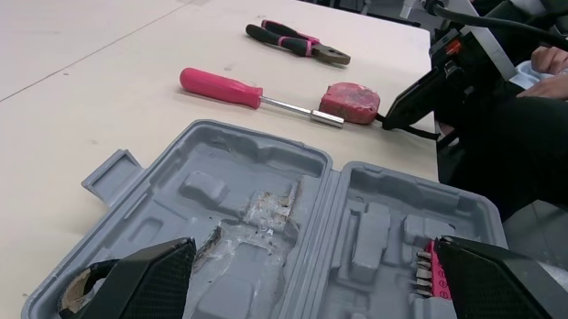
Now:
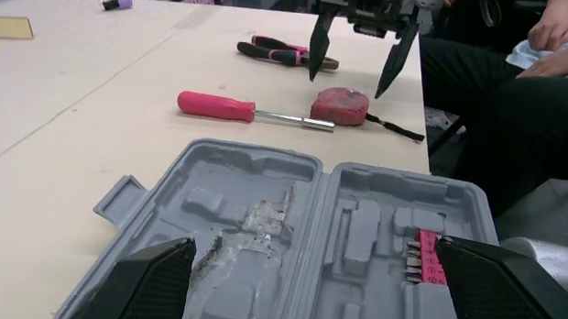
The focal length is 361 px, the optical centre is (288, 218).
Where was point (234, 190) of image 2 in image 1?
[236, 178]
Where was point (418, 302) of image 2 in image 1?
[428, 317]
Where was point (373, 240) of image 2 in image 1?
[383, 247]
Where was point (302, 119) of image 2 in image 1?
[311, 112]
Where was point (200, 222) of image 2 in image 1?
[198, 209]
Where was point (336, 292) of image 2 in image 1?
[341, 299]
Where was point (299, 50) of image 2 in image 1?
[310, 40]
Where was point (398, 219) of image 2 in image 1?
[408, 227]
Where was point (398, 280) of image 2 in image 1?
[407, 291]
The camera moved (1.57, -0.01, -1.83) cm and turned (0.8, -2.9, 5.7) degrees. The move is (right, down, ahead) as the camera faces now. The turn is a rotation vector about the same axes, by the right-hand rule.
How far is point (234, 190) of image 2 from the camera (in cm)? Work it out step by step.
In image 1: (236, 178)
Lens distortion: small
With the camera's turn undone = (236, 178) rotated by (-0.8, 2.9, -5.7) degrees = (251, 188)
Parallax in x = 251 - 234 = 17 px
Pixels from centre = 251 - 288 = -37 px
Depth = (focal length * move right - pixels from centre * move ahead) / parallax = (361 * 1.57 - (-37) * (-1.83)) / 17 = (566.77 - 67.71) / 17 = 499.06 / 17 = 29.4 cm
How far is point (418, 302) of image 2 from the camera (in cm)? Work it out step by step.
In image 1: (428, 317)
Lens distortion: small
With the camera's turn undone = (428, 317) rotated by (-0.8, 2.9, -5.7) degrees = (460, 309)
Parallax in x = 460 - 418 = 42 px
Pixels from centre = 460 - 288 = 172 px
Depth = (focal length * move right - pixels from centre * move ahead) / parallax = (361 * 1.57 - 172 * (-1.83)) / 42 = (566.77 - (-314.76)) / 42 = 881.53 / 42 = 21.0 cm
